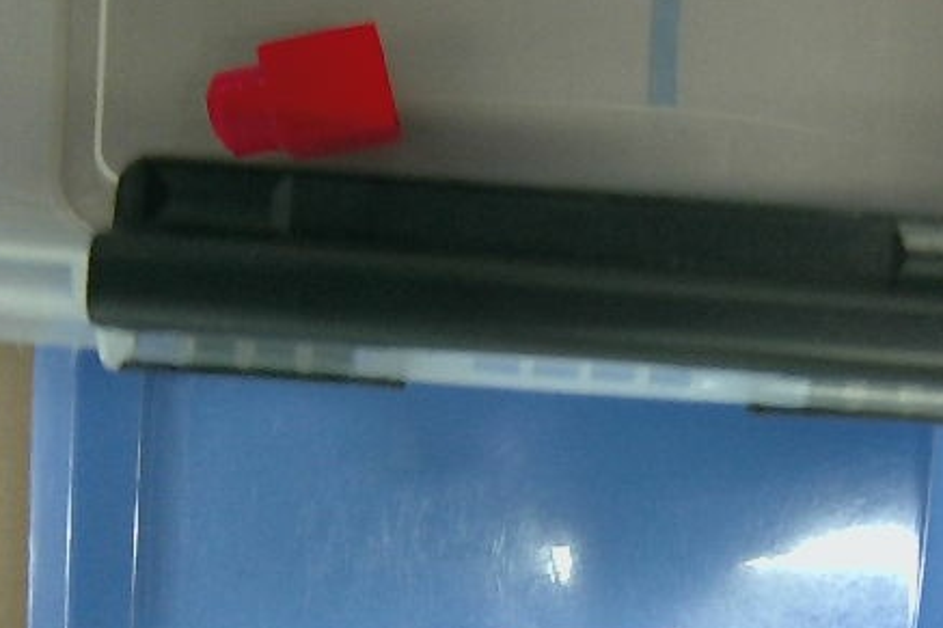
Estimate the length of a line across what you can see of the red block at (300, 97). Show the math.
Actual size ~ 5.7 cm
Opposite edges: (211, 115), (389, 80)
Apparent size = sqrt((389 - 211)**2 + (115 - 80)**2) = 181 px
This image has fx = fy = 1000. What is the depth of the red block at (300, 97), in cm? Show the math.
Depth = focal length * actual size / apparent size = 1000 * 5.7 / 181 = 31.5 cm
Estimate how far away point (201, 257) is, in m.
0.176
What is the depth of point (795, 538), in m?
0.367
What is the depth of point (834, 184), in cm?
35.5
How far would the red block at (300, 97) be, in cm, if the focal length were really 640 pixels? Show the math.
Depth = focal length * actual size / apparent size = 640 * 5.7 / 181 = 20.2 cm
